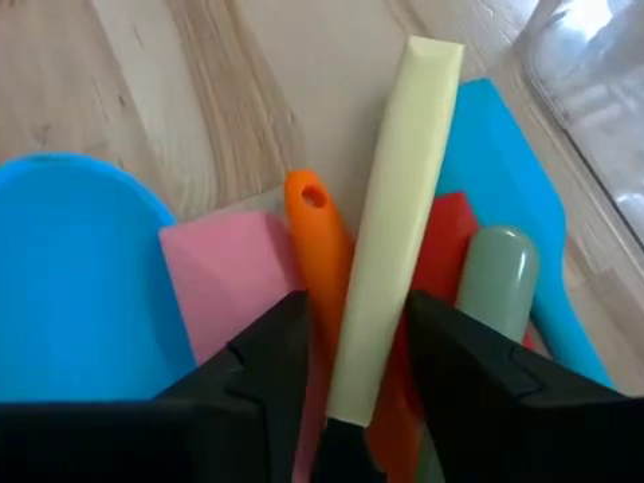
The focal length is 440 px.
The orange handle at pixel [317, 255] sits 102 mm from the camera.
From where the picture was taken, the pale yellow handle at pixel [360, 341] is about 91 mm away.
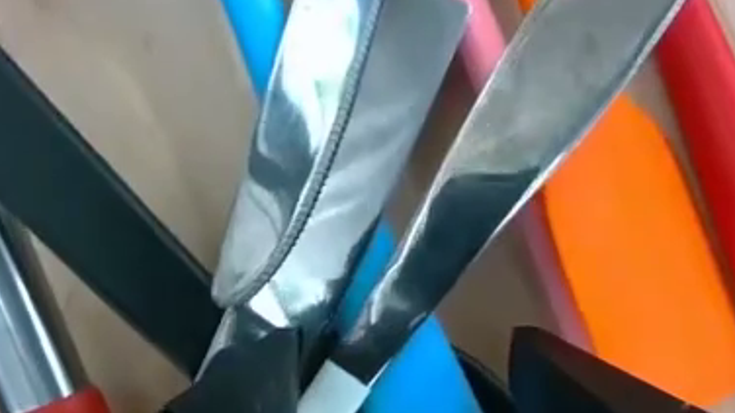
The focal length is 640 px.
Point [94, 190] sits 118 mm from the camera.
From where the picture was taken, point [284, 372] is about 91 mm away.
